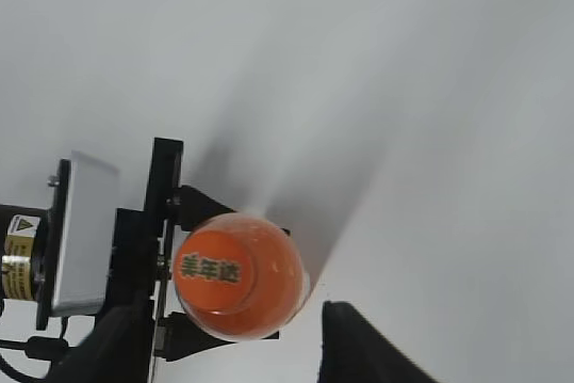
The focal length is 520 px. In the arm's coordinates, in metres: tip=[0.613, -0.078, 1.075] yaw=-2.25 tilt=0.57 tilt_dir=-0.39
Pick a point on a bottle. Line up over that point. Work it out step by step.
Bottle: at (241, 280)
Spot straight below the gripper: (270, 322)
Error right in the image ≈ -0.007 m
Error up in the image ≈ 0.016 m
Image right, in the arm's axes = (cos(yaw), sin(yaw)) = (cos(-2.25), sin(-2.25)) = (-0.628, -0.778)
Image up, in the arm's axes = (-sin(yaw), cos(yaw)) = (0.778, -0.628)
Move = error right × image right + error up × image up = -0.007 × (-0.628, -0.778) + 0.016 × (0.778, -0.628) = (0.017, -0.005) m
New position = tip + move = (0.613, -0.078) + (0.017, -0.005) = (0.630, -0.083) m
Length of the move = √(0.017² + (-0.005)²) = 0.018 m
Lined up to begin with (within 0.02 m)? 0.018 < 0.02, so yes
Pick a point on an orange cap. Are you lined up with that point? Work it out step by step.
Orange cap: at (215, 267)
Spot straight below the gripper: (270, 322)
Error right in the image ≈ -0.016 m
Error up in the image ≈ 0.022 m
Image right, in the arm's axes = (cos(yaw), sin(yaw)) = (cos(-2.25), sin(-2.25)) = (-0.628, -0.778)
Image up, in the arm's axes = (-sin(yaw), cos(yaw)) = (0.778, -0.628)
Move = error right × image right + error up × image up = -0.016 × (-0.628, -0.778) + 0.022 × (0.778, -0.628) = (0.027, -0.001) m
New position = tip + move = (0.613, -0.078) + (0.027, -0.001) = (0.640, -0.079) m
Length of the move = √(0.027² + (-0.001)²) = 0.027 m
Lined up (within 0.02 m)? 0.027 ≥ 0.02, so no
